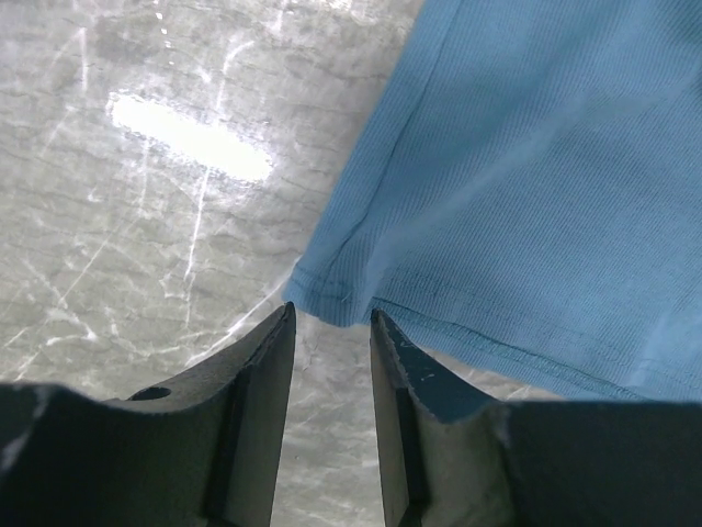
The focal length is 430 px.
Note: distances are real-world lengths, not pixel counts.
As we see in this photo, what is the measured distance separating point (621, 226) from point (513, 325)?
2.51 inches

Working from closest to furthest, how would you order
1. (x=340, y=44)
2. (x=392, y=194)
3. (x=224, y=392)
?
1. (x=224, y=392)
2. (x=340, y=44)
3. (x=392, y=194)

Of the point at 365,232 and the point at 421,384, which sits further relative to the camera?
the point at 365,232

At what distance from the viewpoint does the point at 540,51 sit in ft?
0.50

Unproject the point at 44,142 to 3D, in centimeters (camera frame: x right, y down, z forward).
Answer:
(-11.5, -4.7, 16.0)

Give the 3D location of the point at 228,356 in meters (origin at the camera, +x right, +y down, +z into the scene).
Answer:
(-0.028, 0.021, 0.098)

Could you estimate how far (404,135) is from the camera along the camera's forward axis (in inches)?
6.43

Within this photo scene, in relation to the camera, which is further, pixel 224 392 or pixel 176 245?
pixel 176 245

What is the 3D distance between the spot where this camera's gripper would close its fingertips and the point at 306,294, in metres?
0.04

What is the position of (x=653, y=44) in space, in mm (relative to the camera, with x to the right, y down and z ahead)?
(109, -79, 152)

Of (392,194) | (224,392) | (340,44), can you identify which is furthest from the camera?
(392,194)

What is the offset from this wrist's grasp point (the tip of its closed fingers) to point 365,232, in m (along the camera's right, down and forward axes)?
(0.013, -0.032, 0.026)

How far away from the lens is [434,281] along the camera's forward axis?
191mm

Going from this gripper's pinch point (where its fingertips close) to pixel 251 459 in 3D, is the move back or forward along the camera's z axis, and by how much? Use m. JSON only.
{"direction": "back", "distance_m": 0.060}

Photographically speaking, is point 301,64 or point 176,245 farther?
point 176,245

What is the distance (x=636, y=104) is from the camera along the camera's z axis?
161mm

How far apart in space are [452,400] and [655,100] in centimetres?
15.7

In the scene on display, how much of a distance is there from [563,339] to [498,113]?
118 millimetres

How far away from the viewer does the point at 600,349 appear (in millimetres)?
215

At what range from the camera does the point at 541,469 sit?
3.1 centimetres

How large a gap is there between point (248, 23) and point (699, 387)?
0.918 ft

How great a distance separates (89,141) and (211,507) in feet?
0.48

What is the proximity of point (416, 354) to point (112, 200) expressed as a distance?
5.45 inches

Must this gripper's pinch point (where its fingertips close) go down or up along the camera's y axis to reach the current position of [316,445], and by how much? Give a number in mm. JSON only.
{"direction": "down", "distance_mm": 81}

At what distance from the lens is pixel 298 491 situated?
25.4 centimetres

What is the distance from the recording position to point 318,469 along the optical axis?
246 millimetres

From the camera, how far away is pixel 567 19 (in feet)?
0.48
